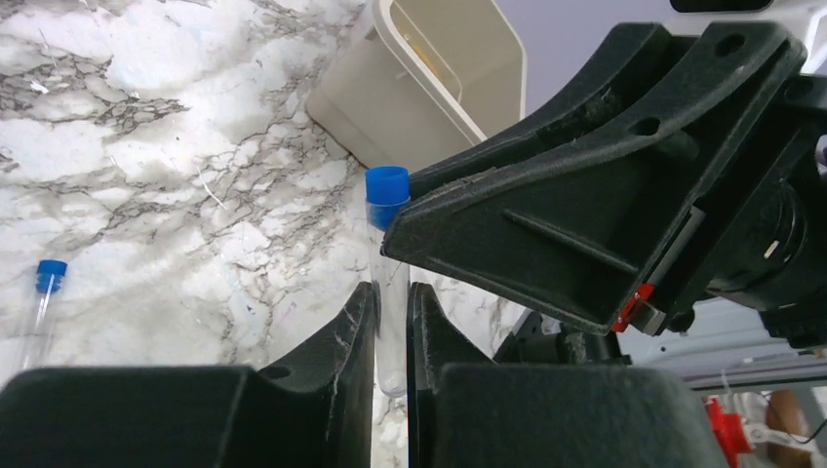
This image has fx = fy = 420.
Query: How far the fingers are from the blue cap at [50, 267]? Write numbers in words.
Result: twenty-two centimetres
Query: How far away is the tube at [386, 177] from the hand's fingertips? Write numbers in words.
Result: four centimetres
